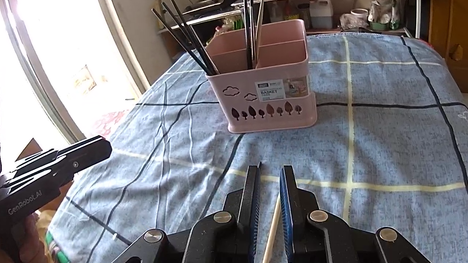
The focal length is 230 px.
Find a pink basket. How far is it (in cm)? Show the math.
Position in the image: (272, 96)
Edge pixels: (211, 86), (308, 72)
Size in the image = sqrt((308 - 211)^2 + (86 - 72)^2) = 98 px
Physical size ≈ 13.9 cm
Distance = focal length * physical size / size in the image = 230 * 13.9 / 98 = 32.6 cm
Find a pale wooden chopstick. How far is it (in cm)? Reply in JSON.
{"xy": [266, 261], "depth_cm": 20.0}
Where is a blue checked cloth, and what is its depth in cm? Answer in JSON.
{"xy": [394, 151], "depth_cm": 26.0}
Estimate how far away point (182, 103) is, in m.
0.483
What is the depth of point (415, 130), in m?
0.277
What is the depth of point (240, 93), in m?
0.323
